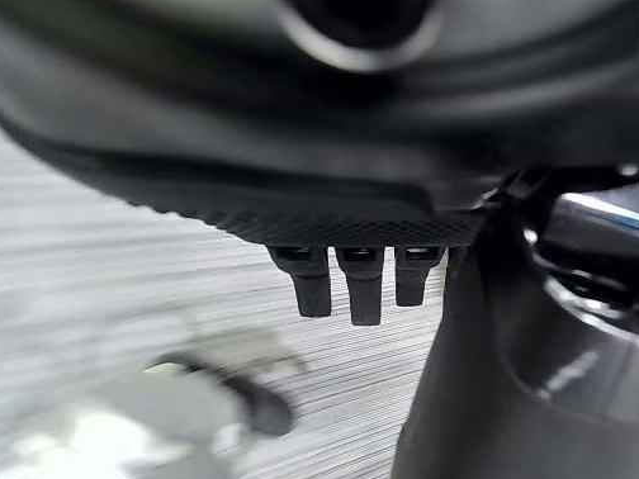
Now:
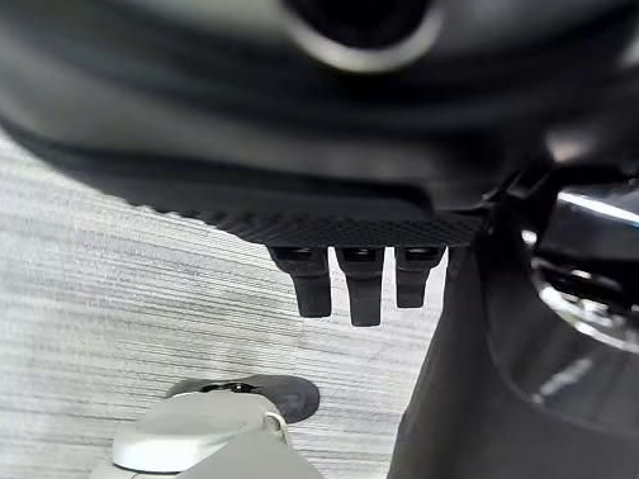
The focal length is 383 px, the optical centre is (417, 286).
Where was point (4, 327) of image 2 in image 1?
out of view
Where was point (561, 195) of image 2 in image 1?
moved
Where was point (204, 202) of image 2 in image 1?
on the gripper
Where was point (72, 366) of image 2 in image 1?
out of view
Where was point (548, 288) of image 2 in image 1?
moved
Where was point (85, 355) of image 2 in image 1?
out of view
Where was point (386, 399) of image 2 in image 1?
hidden
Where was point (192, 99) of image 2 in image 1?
on the gripper
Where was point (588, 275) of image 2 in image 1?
moved
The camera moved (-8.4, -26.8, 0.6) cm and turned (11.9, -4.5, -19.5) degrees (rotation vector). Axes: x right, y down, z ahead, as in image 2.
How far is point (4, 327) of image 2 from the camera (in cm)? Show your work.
Same point in image 1: out of view, so can't triangulate
Depth ~ 46.0 cm
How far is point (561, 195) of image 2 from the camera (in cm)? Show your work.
Same point in image 1: it moved, so can't triangulate
Depth ~ 6.6 cm
